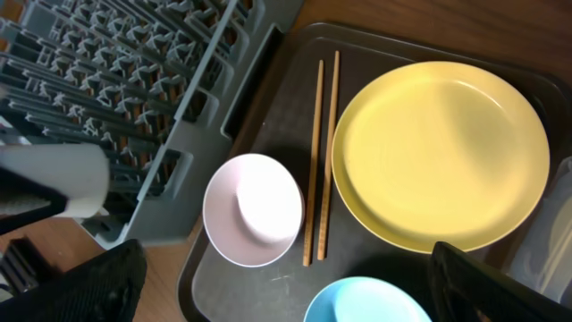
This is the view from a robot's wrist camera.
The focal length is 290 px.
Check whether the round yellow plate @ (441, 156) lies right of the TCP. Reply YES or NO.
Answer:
YES
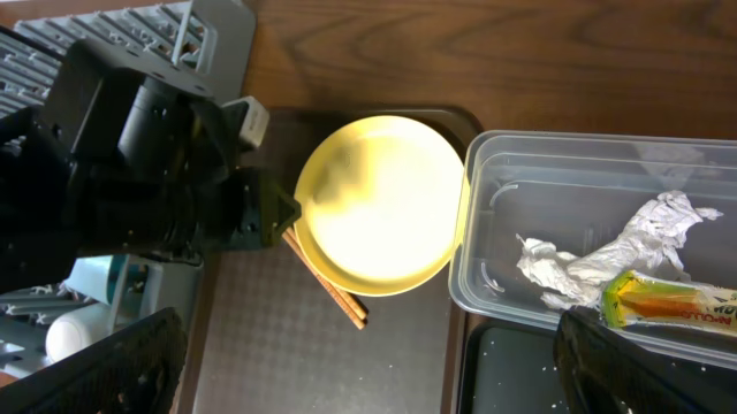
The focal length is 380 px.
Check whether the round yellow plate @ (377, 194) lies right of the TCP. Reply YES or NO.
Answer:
YES
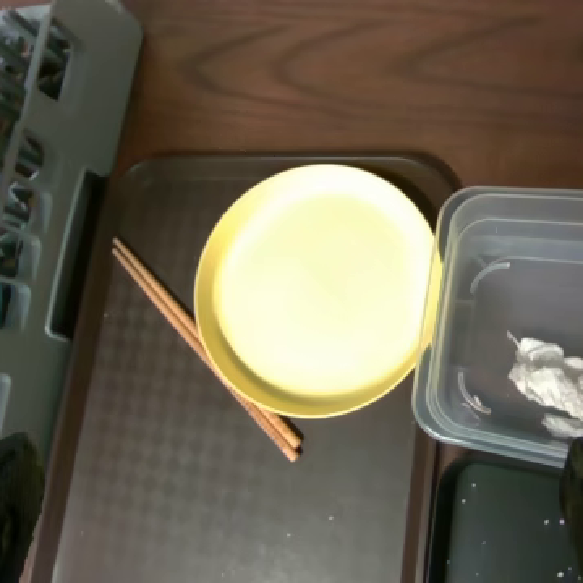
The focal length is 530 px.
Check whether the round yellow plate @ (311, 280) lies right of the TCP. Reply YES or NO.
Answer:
YES
